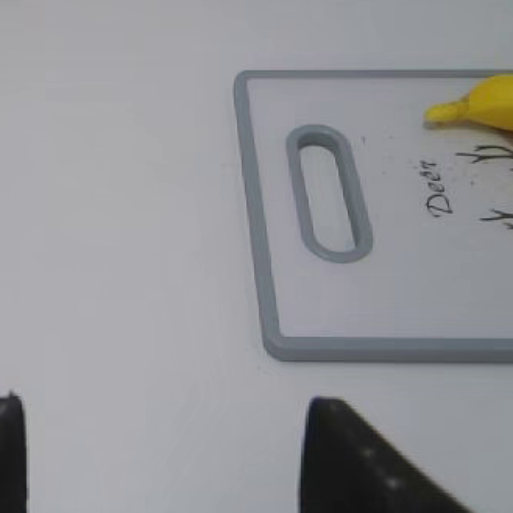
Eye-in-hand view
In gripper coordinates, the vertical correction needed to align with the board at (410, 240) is 3 in down.
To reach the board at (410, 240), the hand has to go right.
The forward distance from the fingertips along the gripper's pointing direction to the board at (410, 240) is 12 in.
